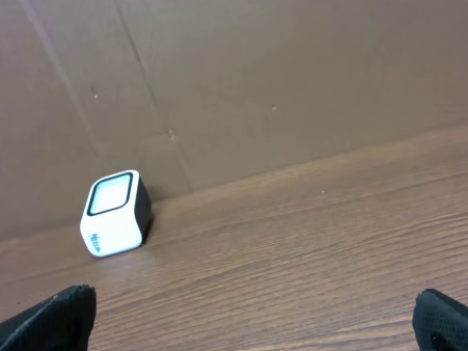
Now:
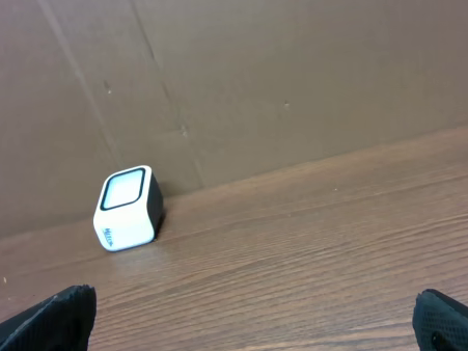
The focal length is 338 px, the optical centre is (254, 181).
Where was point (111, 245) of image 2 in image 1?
[98, 251]
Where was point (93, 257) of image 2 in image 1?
[81, 263]
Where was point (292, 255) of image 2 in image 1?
[279, 258]
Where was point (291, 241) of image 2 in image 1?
[278, 244]
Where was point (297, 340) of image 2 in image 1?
[284, 342]
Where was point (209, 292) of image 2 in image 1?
[197, 296]
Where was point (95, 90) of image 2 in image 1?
[82, 95]
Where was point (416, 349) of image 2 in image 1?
[403, 349]
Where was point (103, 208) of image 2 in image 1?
[90, 213]
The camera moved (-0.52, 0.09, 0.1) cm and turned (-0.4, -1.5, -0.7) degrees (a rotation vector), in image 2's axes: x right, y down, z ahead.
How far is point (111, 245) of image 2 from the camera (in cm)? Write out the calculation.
In image 1: (98, 251)
Lens distortion: small
With the camera's turn undone = (98, 251) rotated by (0.4, 1.5, 0.7) degrees = (108, 246)
Shift in x = 108 − 111 = -3 px, too small to triangulate
Depth ≈ 52.5 cm
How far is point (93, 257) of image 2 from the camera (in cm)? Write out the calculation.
In image 1: (81, 263)
Lens distortion: small
With the camera's turn undone = (81, 263) rotated by (0.4, 1.5, 0.7) degrees = (91, 257)
Shift in x = 91 − 93 = -2 px, too small to triangulate
Depth ≈ 53.6 cm
